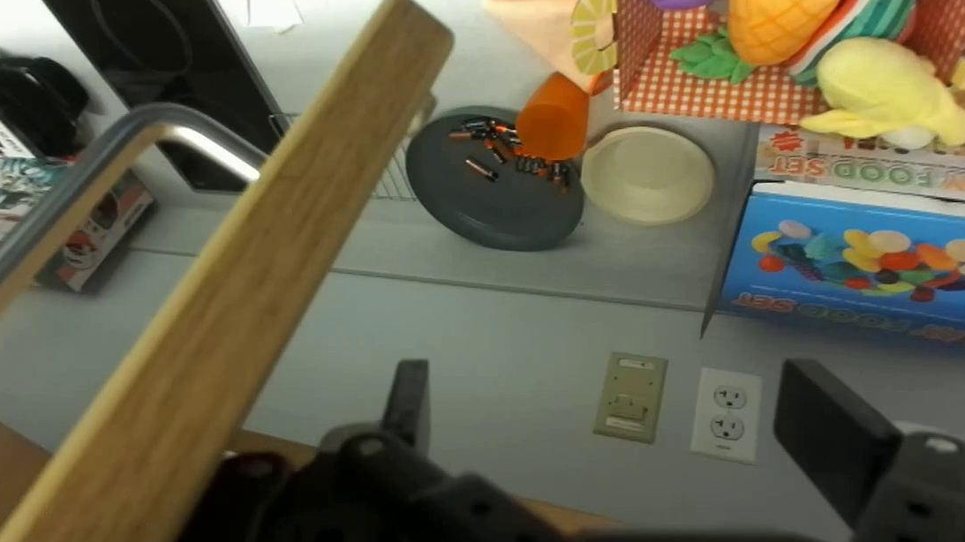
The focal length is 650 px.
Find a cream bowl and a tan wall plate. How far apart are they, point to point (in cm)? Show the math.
Cream bowl: pixel (649, 176), depth ≈ 82.2 cm
Tan wall plate: pixel (631, 397), depth ≈ 81.1 cm
Gap across the image ≈ 28.0 cm
Depth gap = 82.2 - 81.1 = 1.1 cm
Distance = √(gap across the image² + depth gap²) = √(28.0² + 1.1²) = 28.0 cm
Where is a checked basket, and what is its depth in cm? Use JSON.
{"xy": [664, 92], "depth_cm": 63.0}
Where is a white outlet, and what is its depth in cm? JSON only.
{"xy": [728, 415], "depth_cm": 76.5}
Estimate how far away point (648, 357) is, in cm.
84.3
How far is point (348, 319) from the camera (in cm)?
101.7
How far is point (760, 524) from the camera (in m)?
0.692
